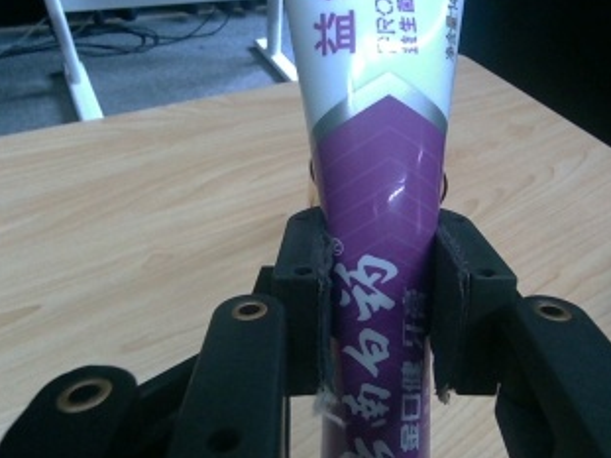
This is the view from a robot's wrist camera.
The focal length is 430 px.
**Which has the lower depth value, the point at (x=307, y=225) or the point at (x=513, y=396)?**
The point at (x=513, y=396).

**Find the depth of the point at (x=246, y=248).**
Around 12.7 in.

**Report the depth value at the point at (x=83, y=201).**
Around 13.5 in.

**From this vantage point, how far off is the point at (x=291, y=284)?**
Around 3.0 in.

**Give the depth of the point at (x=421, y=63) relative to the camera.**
Around 3.0 in.

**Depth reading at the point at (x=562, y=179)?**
Around 16.3 in.

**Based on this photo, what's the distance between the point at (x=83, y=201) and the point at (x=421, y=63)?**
Around 12.9 in.

